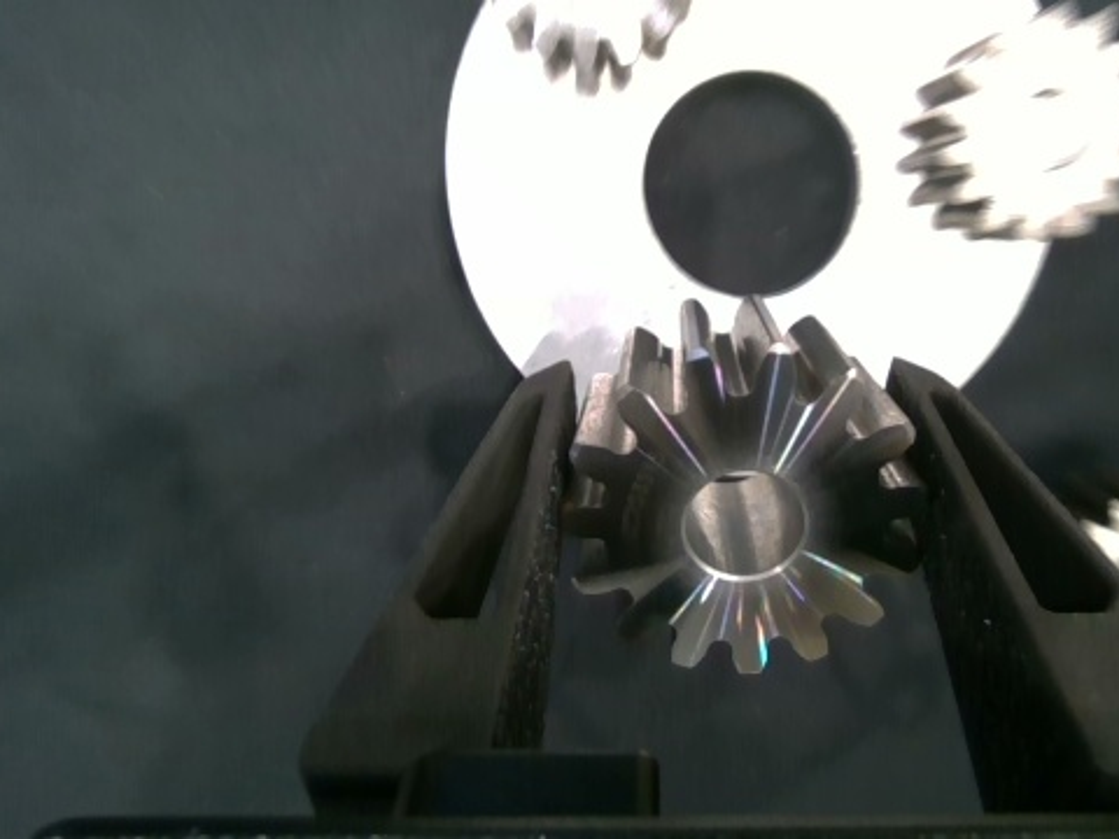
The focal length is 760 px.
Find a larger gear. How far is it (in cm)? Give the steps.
Pixel: (744, 439)
Opposite edges: (577, 437), (873, 530)
Apparent size = sqrt((873 - 577)^2 + (530 - 437)^2) = 310 px
Actual size ≈ 4.2 cm
Distance = focal length * actual size / apparent size = 760 * 4.2 / 310 = 10.3 cm
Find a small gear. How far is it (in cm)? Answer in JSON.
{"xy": [1038, 120], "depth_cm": 14.4}
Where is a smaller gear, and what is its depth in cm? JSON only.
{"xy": [593, 36], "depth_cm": 15.6}
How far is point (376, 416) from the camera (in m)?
0.19
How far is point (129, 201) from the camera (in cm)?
17.4
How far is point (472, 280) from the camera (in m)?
0.17
